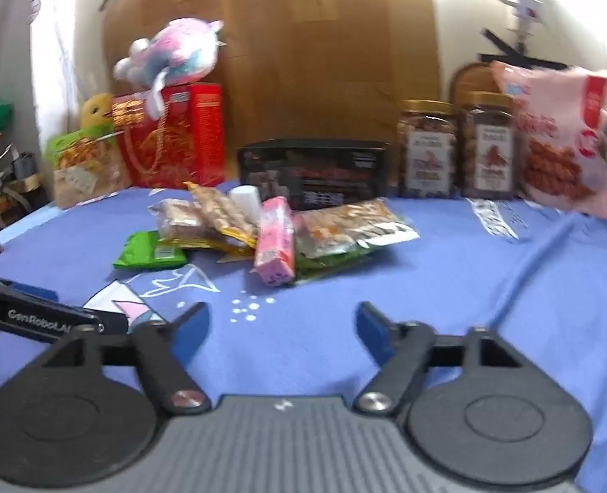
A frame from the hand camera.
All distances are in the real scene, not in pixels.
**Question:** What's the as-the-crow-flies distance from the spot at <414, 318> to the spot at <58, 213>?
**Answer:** ~59.2cm

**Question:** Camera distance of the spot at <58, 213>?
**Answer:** ~45.6cm

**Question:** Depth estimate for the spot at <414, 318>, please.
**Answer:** ~20.5cm

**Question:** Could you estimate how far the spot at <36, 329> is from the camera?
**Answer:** ~11.4cm

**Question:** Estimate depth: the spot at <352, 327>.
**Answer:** ~20.3cm

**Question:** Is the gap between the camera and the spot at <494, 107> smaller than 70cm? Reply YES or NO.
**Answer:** YES

